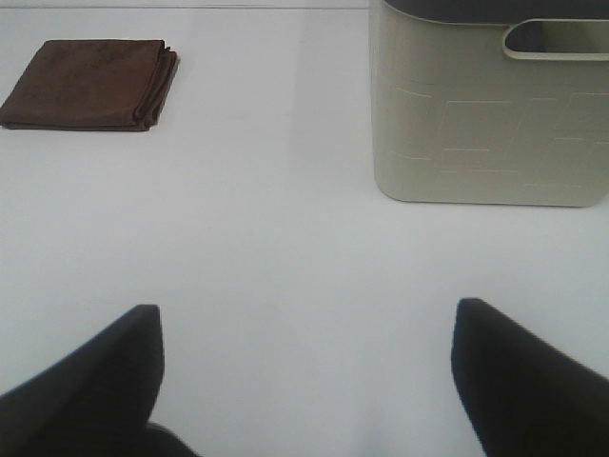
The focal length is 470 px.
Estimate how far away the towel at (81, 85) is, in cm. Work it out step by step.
Actual size ~ 17.3 cm
Edges: (15, 85), (168, 85)
Size in the image = 168 - 15 = 153 px
Distance = focal length * actual size / size in the image = 470 * 17.3 / 153 = 53.1 cm
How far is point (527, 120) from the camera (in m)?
0.36
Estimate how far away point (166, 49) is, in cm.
60.6
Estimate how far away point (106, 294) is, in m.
0.41
